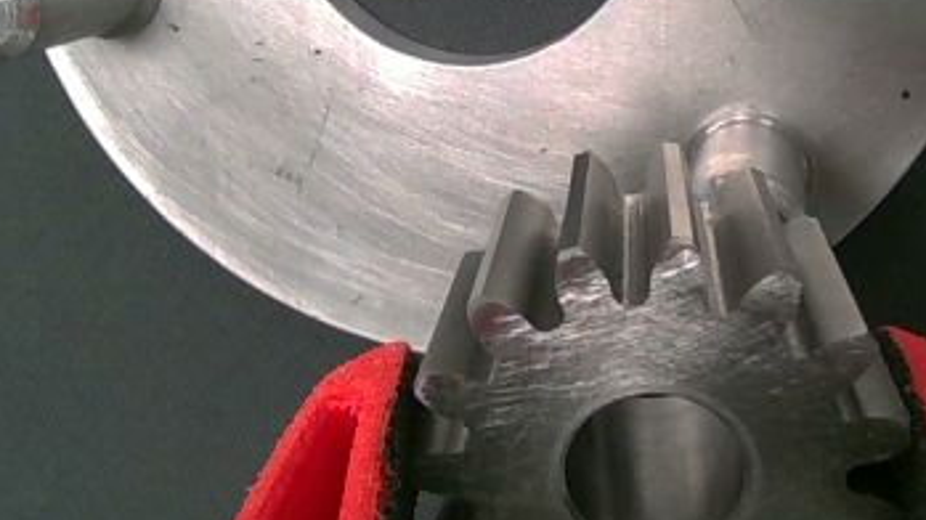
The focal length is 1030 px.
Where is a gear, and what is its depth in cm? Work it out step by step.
Pixel: (659, 388)
Edge pixels: (431, 413), (898, 399)
Apparent size = sqrt((898 - 431)**2 + (413 - 399)**2) = 467 px
Physical size ~ 3.8 cm
Distance = focal length * physical size / apparent size = 1030 * 3.8 / 467 = 8.4 cm
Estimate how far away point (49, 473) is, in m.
0.18
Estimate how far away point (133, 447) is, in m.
0.17
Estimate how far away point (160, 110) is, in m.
0.15
